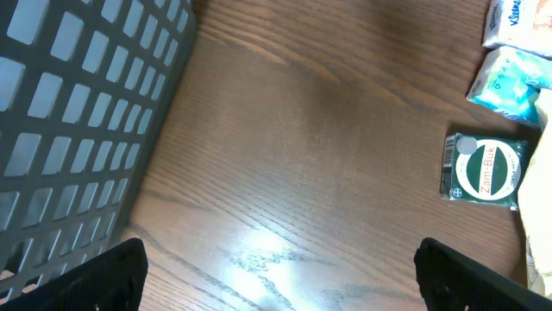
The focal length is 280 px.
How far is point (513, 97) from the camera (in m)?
0.254
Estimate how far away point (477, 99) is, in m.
0.272
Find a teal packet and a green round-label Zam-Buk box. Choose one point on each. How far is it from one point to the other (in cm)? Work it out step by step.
Teal packet: pixel (514, 74), depth: about 25.3 cm
Green round-label Zam-Buk box: pixel (484, 160), depth: about 25.6 cm
Difference in the image plane: about 8.2 cm
Depth difference = 25.6 - 25.3 = 0.3 cm
Straight-line distance = sqrt(difference in the image plane^2 + depth difference^2) = sqrt(8.2^2 + 0.3^2) = 8.2 cm
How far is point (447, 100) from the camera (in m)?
0.286
